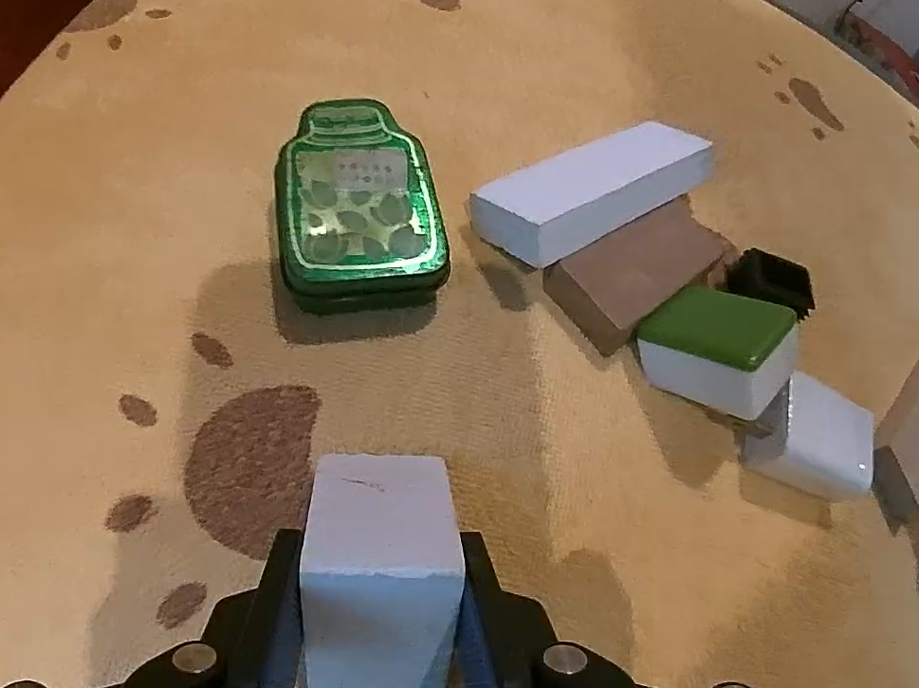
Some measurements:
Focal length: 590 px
The straight-line distance between the brown slab at (608, 285) and the green tin at (355, 196) is 3 inches.
Comparing the long white block at (560, 205) and the green-topped white block at (724, 350), the more distant object is the long white block.
The distance from the camera to the brown slab at (608, 285) is 6 inches.
The green tin at (355, 196) has a depth from the camera of 6 inches.
